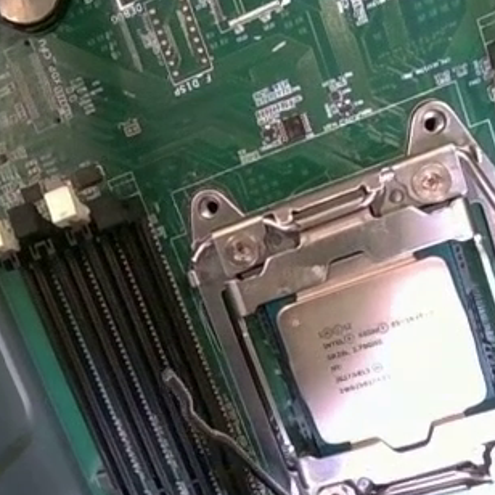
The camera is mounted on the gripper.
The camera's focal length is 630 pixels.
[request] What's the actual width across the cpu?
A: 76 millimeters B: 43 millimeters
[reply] B: 43 millimeters
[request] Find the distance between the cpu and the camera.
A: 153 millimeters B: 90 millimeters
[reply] A: 153 millimeters
